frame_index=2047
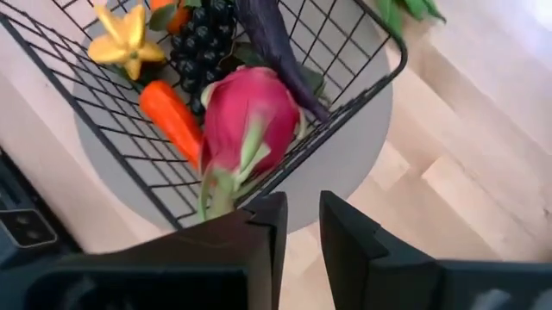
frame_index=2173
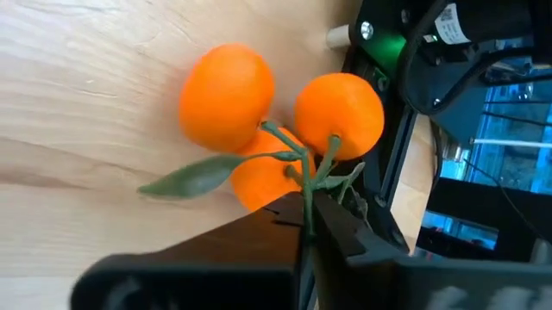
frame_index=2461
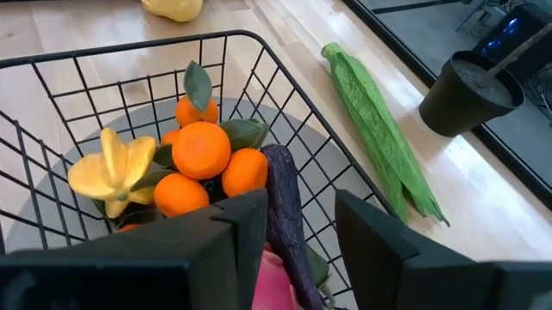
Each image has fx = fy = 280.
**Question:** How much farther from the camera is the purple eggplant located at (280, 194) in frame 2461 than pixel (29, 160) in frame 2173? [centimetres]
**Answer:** 13.2 centimeters

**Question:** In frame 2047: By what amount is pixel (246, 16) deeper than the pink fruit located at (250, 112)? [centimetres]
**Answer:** 4.0 centimeters

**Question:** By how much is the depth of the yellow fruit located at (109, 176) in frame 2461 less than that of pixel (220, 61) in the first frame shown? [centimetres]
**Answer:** 7.3 centimeters

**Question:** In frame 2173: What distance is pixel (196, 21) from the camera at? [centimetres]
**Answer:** 12.4 centimeters

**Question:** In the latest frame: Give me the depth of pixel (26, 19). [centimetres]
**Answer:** 37.5 centimeters

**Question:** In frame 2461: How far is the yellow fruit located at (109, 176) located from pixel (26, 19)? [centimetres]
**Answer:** 33.6 centimeters

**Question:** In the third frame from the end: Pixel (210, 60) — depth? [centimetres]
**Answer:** 27.8 centimeters

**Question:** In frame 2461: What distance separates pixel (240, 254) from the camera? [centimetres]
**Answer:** 7.0 centimeters

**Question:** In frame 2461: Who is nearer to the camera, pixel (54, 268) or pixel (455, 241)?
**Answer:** pixel (54, 268)

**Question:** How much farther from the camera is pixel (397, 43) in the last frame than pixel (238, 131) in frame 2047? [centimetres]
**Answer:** 35.1 centimeters

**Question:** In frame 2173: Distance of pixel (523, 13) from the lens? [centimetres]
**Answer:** 14.4 centimeters

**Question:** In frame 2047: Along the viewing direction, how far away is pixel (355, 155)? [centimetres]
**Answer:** 32.8 centimeters

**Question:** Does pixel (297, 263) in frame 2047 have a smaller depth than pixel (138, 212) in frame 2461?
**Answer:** nope

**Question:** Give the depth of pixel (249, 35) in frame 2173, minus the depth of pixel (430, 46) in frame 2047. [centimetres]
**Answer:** -22.0 centimeters

